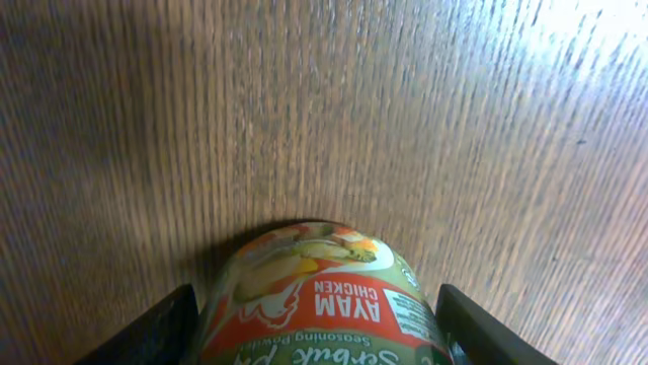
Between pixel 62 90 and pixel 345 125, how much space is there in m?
0.071

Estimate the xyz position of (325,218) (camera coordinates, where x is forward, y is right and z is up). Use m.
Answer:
(0.098, 0.001, -0.011)

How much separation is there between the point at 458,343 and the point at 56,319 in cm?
12.7

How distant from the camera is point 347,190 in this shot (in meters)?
0.094

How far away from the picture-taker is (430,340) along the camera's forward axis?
0.068 m

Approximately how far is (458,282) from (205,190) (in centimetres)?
8.6

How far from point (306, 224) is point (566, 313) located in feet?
0.334

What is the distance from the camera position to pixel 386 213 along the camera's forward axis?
0.320ft

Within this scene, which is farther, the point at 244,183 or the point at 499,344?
the point at 244,183

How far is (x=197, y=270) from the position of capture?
10.3 cm

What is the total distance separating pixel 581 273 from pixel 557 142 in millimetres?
51

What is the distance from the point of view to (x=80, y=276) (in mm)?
103

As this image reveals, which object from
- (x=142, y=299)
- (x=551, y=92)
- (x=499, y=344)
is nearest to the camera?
(x=499, y=344)

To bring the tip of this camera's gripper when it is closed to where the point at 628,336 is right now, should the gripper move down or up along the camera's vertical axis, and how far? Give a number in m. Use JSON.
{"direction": "down", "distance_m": 0.024}

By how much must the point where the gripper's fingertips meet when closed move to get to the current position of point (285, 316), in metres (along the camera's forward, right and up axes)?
(-0.032, -0.007, 0.009)

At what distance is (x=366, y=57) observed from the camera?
0.080 meters

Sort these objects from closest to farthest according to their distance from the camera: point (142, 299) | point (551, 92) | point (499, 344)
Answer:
1. point (499, 344)
2. point (551, 92)
3. point (142, 299)

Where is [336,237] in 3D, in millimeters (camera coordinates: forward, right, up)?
(85, 4, -15)

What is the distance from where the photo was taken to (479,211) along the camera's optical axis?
0.098 meters

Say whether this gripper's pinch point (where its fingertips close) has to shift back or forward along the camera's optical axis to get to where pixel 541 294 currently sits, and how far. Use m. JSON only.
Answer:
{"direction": "forward", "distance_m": 0.018}

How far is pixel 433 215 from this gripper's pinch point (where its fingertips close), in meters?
0.042

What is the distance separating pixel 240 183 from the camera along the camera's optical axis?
92mm

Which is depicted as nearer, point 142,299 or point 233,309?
point 233,309

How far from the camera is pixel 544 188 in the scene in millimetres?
96

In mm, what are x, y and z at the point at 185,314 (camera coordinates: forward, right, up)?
(85, -35, -35)

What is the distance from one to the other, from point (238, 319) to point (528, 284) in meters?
0.099

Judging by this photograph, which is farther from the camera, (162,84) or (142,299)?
(142,299)
